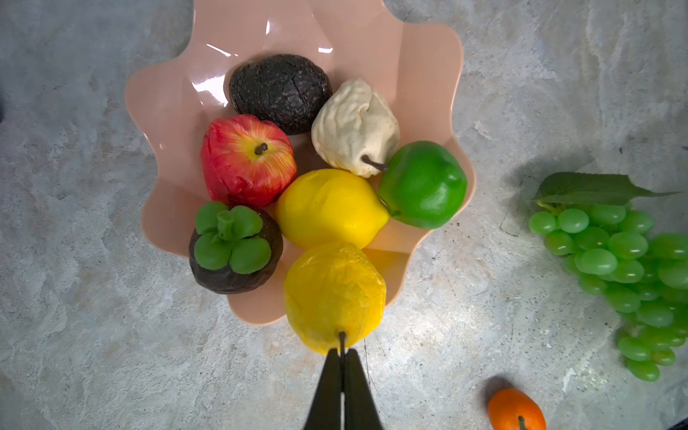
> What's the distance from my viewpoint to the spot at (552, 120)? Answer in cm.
22.9 cm
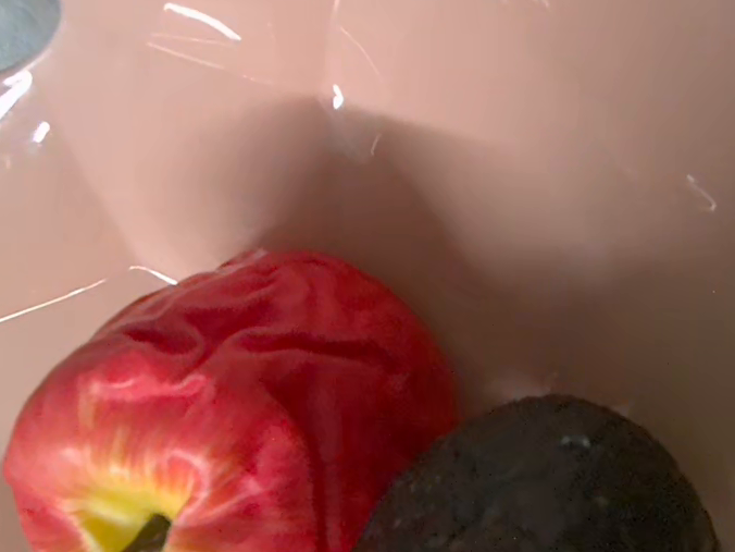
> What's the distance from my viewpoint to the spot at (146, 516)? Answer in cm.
12.4 cm
